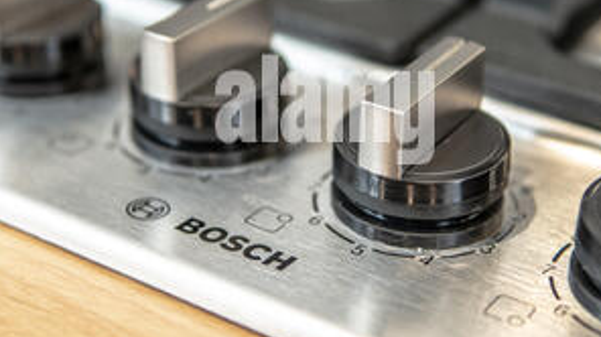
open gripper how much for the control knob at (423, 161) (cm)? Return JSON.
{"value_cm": 4}

